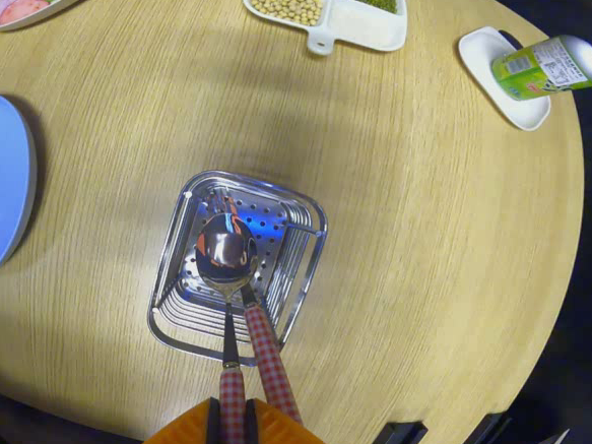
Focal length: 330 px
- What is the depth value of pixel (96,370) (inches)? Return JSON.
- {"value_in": 9.4}
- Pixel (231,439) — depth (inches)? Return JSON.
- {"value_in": 3.9}
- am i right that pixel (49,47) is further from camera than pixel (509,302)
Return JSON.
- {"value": false}
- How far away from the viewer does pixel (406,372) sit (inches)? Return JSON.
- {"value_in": 11.2}
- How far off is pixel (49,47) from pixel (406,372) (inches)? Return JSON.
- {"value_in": 20.3}
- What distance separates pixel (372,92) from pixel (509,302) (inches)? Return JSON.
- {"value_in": 11.1}
